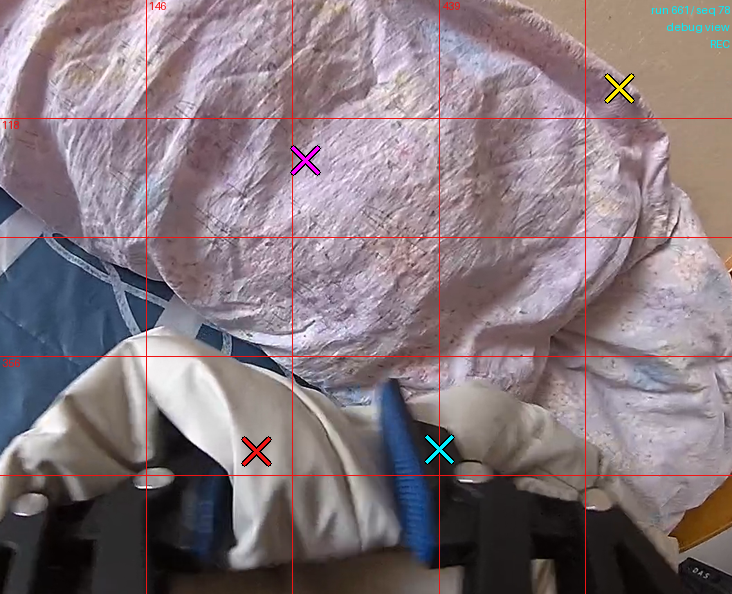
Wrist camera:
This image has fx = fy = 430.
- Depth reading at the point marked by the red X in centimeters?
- Roughly 7.6 centimeters.
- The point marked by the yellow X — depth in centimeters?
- Roughly 25.4 centimeters from the viewpoint.
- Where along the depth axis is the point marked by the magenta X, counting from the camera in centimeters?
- 21.8 centimeters.
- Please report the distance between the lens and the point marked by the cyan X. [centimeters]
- Around 8.9 centimeters.
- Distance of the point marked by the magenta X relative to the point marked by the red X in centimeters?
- They're about 17.6 centimeters apart.
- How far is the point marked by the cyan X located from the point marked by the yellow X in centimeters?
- Looks like 30.8 centimeters.
